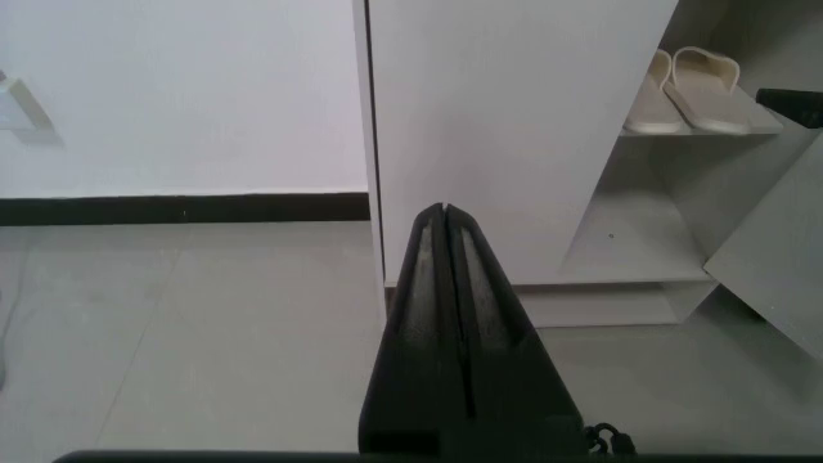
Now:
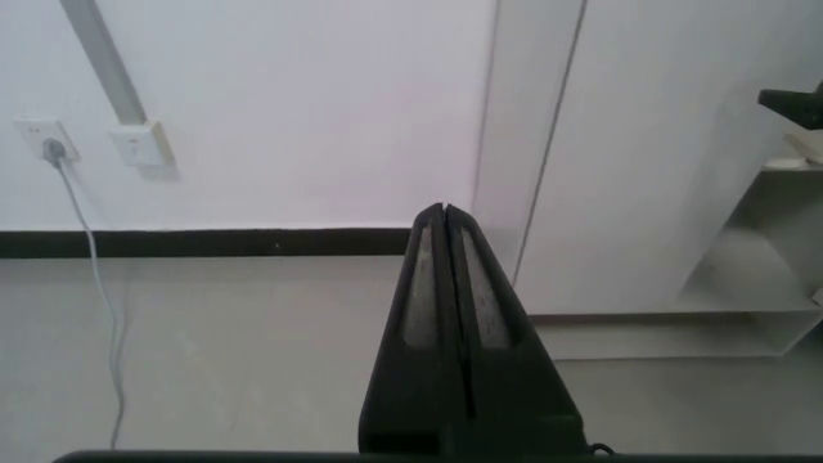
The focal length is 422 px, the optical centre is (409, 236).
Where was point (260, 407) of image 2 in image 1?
[144, 375]
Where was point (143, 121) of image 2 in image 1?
[2, 79]
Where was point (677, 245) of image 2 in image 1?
[541, 212]
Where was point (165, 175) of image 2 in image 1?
[40, 140]
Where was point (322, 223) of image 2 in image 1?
[220, 189]
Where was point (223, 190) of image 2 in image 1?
[109, 156]
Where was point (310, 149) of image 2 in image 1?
[190, 111]
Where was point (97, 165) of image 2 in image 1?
out of view
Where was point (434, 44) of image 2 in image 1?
out of view
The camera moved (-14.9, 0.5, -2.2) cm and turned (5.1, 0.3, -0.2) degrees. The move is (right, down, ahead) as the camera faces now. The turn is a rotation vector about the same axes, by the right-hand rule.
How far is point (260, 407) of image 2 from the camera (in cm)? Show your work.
In image 1: (144, 375)
Lens distortion: small
With the camera's turn undone = (144, 375) rotated by (-5.1, -0.3, 0.2) degrees = (131, 418)
Disparity in x = 131 - 260 = -129 px
Pixels from centre = 131 - 409 = -278 px
Depth = (focal length × move right - pixels from centre × move ahead) / disparity = (422 × (-14.9) - (-278) × (-2.2)) / (-129) = (-6287.8 - 611.6) / (-129) = -6899.4 / (-129) = 53.5 cm
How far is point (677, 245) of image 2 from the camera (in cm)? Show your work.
In image 1: (541, 212)
Lens distortion: small
With the camera's turn undone = (541, 212) rotated by (-5.1, -0.3, 0.2) degrees = (538, 250)
Disparity in x = 538 - 677 = -139 px
Pixels from centre = 538 - 409 = 129 px
Depth = (focal length × move right - pixels from centre × move ahead) / disparity = (422 × (-14.9) - 129 × (-2.2)) / (-139) = (-6287.8 - (-283.8)) / (-139) = -6004 / (-139) = 43.2 cm
